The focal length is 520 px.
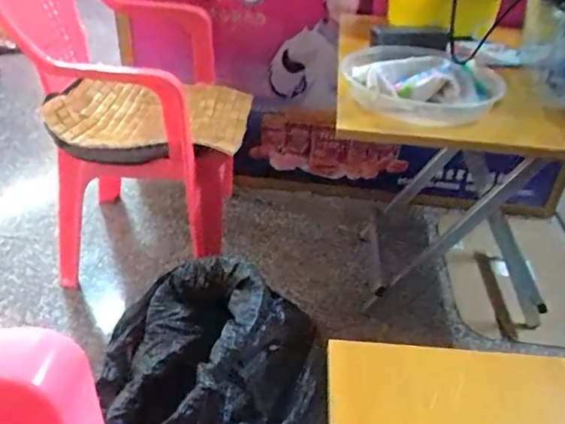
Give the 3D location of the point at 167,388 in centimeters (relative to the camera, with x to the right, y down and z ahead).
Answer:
(-14.8, 22.8, 67.8)

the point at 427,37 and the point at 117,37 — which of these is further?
the point at 117,37

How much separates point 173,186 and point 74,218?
483 millimetres

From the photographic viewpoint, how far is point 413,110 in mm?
725

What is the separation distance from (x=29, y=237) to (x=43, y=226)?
57mm

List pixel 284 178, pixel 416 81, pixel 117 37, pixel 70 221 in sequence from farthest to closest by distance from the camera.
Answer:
pixel 284 178
pixel 117 37
pixel 70 221
pixel 416 81

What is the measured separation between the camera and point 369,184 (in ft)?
4.740

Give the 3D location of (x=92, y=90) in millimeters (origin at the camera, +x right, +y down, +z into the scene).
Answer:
(-412, -263, 1135)

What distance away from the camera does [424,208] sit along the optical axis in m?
1.488

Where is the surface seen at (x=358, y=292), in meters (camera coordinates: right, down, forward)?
(0.173, 0.183, 1.189)

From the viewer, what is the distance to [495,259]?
1275mm

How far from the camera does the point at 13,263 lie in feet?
3.932

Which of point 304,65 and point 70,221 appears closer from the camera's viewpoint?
point 70,221

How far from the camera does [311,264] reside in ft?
4.113

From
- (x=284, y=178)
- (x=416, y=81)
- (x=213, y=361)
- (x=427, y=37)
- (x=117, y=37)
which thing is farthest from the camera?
(x=284, y=178)

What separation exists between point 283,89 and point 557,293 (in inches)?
34.02

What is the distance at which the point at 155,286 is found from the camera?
31.85 inches

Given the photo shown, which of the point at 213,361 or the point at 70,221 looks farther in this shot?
the point at 70,221

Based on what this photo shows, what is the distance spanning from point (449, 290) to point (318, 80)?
589mm

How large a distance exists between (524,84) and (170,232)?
2.923ft

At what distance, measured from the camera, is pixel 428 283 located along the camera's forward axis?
116.0cm

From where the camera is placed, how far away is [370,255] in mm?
1286

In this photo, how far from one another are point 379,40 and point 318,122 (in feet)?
1.549
